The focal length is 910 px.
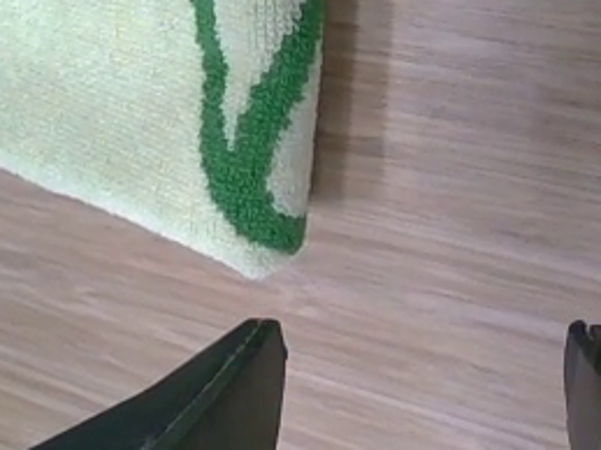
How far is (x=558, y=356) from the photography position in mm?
190

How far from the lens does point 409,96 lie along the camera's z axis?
0.598ft

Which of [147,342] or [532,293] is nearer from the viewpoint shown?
[532,293]

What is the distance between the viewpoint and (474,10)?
16.6 centimetres

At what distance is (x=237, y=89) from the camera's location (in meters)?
0.177

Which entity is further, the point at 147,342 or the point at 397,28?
the point at 147,342

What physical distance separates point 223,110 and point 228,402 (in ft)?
0.265

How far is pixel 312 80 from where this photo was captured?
0.582ft

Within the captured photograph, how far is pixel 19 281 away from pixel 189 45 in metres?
0.133

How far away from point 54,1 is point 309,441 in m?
0.128

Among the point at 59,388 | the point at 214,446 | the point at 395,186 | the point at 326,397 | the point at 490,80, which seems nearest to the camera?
the point at 214,446

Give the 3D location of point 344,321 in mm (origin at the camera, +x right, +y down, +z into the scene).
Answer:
(11, 23, 221)

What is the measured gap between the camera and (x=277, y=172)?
0.607ft

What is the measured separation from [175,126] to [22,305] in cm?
12.7

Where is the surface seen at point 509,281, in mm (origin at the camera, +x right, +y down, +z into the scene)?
(44, 12, 188)

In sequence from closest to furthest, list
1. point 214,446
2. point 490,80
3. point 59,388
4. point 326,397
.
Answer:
point 214,446, point 490,80, point 326,397, point 59,388

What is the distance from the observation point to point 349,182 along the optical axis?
0.200 metres

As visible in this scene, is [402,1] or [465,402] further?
[465,402]

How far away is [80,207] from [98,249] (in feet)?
0.042

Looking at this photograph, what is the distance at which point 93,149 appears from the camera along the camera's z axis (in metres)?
0.208

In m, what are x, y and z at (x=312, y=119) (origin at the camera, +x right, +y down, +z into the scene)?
(0.003, -0.021, 0.183)

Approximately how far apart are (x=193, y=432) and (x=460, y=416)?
127 millimetres

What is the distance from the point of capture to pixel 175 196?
193mm
